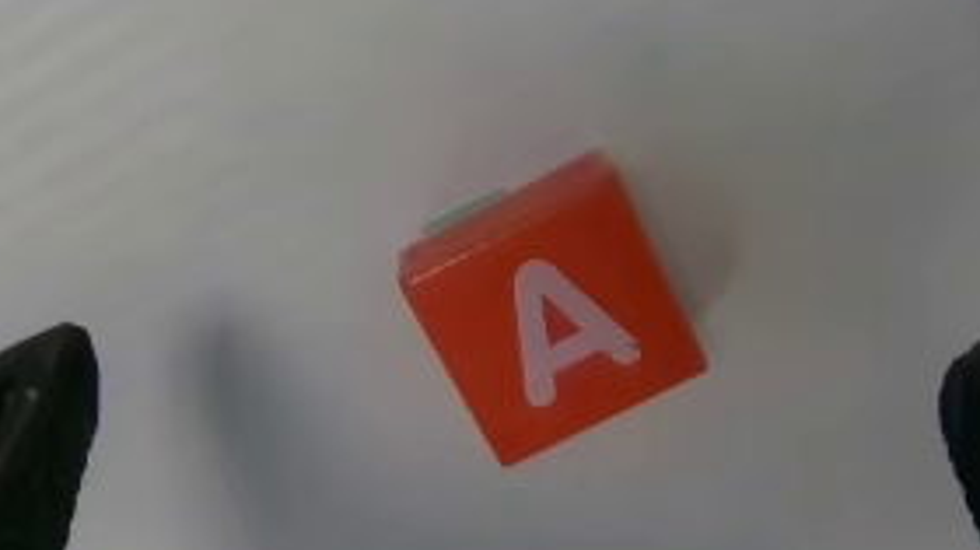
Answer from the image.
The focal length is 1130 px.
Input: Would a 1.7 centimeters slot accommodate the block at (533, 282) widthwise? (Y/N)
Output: N
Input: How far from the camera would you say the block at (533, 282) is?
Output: ~14 centimeters
